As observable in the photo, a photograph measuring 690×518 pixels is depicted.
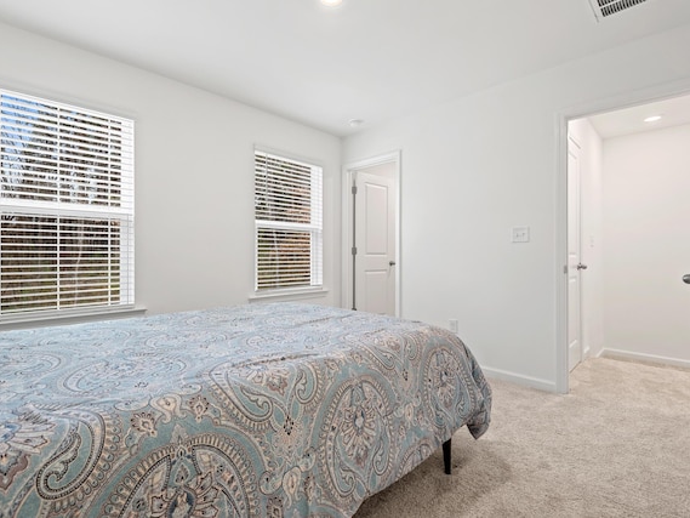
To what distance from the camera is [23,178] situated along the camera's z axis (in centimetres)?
234

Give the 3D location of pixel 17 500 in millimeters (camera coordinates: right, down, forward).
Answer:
(-559, 413, 642)

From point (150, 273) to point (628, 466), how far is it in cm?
316

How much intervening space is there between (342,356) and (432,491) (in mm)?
799

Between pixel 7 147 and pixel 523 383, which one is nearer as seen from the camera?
pixel 7 147

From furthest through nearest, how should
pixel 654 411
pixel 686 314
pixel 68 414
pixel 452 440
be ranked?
pixel 686 314 > pixel 654 411 > pixel 452 440 > pixel 68 414

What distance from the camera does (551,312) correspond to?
2.88 m

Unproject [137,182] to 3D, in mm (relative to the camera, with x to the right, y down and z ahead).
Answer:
(-1548, -570, 2814)

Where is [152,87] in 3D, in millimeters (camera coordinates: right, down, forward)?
(-1475, -1307, 2885)

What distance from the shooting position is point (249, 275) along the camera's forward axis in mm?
3552

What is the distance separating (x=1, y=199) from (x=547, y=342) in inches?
150

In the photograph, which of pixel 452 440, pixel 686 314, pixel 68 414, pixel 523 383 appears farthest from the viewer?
pixel 686 314

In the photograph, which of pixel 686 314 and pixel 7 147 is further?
pixel 686 314

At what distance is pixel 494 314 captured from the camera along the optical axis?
3.20 meters

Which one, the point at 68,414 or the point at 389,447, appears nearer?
the point at 68,414

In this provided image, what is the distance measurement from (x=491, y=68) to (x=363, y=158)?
1662 millimetres

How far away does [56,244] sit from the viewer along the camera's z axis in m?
2.49

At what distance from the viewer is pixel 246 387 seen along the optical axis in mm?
1031

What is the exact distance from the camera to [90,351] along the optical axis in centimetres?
135

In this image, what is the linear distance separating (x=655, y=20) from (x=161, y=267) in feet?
12.0

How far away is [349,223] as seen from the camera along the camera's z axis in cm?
443

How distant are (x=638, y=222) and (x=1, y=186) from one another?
5.30 metres

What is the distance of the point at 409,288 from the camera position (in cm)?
380
